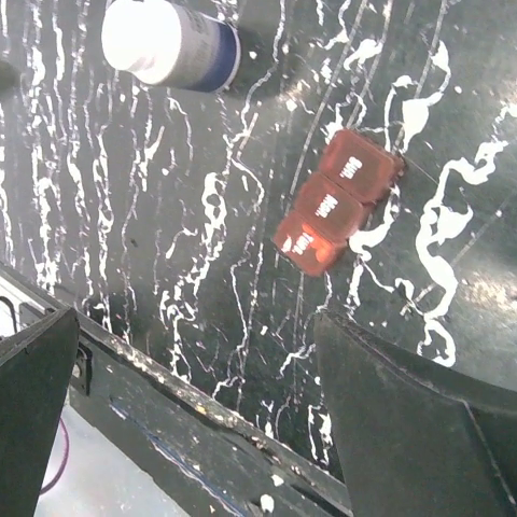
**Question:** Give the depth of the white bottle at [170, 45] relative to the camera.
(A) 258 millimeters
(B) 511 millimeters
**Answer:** A

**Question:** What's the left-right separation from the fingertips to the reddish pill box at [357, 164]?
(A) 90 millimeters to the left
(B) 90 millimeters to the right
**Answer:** B

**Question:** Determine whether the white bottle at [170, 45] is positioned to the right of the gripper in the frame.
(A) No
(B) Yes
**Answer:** A

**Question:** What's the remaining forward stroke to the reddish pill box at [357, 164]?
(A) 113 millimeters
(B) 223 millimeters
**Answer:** A

